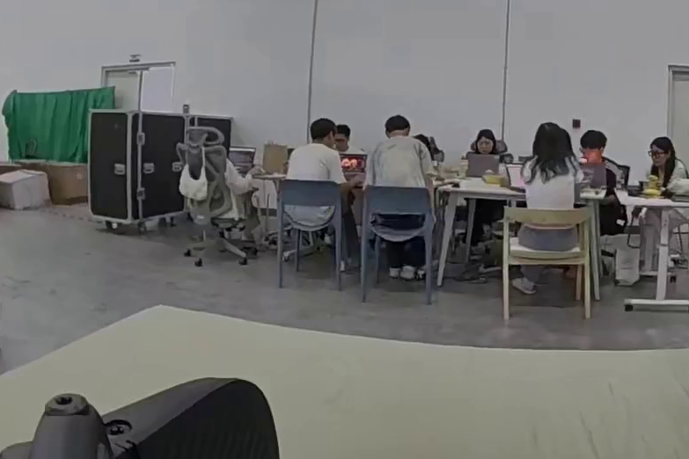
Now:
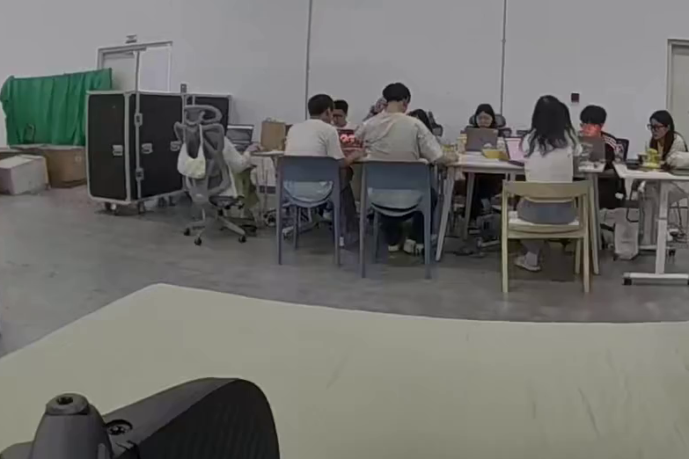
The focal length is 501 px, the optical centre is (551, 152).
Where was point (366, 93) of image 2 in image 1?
[369, 120]
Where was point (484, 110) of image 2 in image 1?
[485, 135]
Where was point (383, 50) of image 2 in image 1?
[385, 77]
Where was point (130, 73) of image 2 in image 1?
[133, 92]
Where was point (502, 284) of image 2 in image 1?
[503, 310]
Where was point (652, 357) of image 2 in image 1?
[653, 384]
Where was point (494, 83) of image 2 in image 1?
[496, 111]
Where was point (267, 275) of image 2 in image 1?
[267, 298]
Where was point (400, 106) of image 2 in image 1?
[402, 133]
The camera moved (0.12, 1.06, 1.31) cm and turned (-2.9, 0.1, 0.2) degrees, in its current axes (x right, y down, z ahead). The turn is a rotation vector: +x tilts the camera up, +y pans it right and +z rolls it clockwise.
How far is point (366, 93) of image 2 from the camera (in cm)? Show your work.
Match in image 1: (369, 120)
Lens distortion: too large to triangulate
Depth: about 602.6 cm
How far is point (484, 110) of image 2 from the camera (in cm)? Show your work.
Match in image 1: (485, 135)
Lens distortion: small
Without the rotation = (485, 135) rotated by (2.9, -0.1, -0.2) degrees = (484, 110)
Parallax in x = 484 - 484 = 0 px, too small to triangulate
Depth: about 500.7 cm
